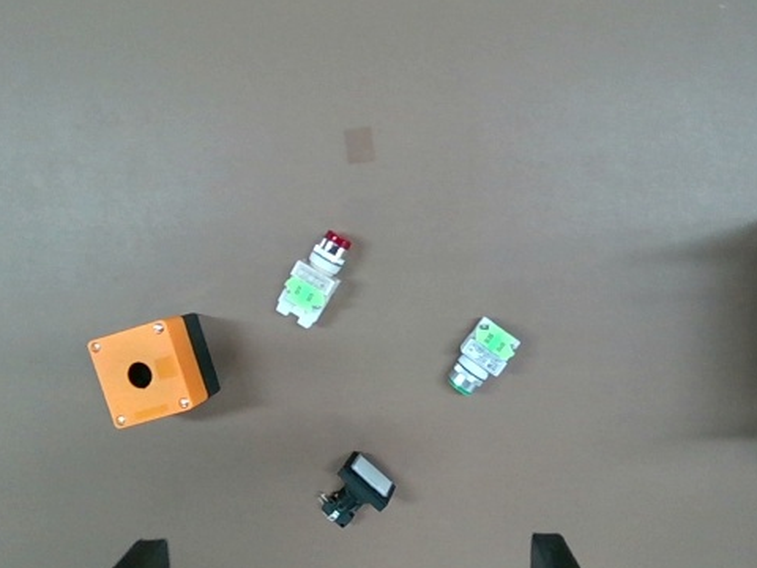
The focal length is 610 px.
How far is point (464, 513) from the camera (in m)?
0.56
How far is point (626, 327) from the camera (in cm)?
52.3
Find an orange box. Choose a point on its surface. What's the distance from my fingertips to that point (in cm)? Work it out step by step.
Where the fingertips would meet: pixel (354, 550), depth ≈ 16.4 cm
Orange box: pixel (155, 368), depth ≈ 49.5 cm
Ahead = object depth - fingertip depth = 49.5 - 16.4 = 33.1 cm
Right of the fingertips ≈ -18.3 cm
Down from the fingertips ≈ -2.2 cm
Total distance = √(ahead² + right² + down²) = √(33.1² + (-18.3)² + (-2.2)²) = 37.9 cm
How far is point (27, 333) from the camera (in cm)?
57.2
